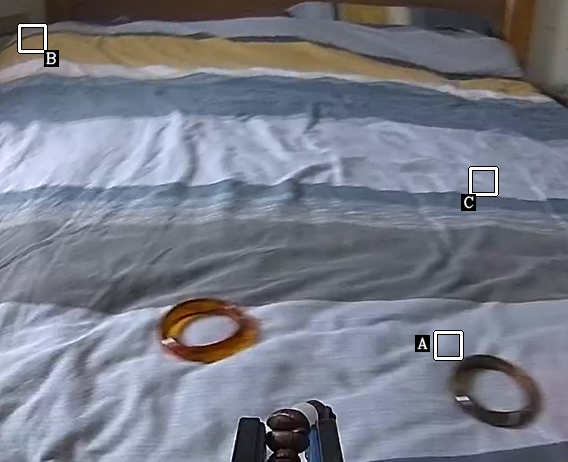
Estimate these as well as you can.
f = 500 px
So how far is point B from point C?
~1.34 m
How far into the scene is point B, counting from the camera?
~1.34 m
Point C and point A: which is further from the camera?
point C
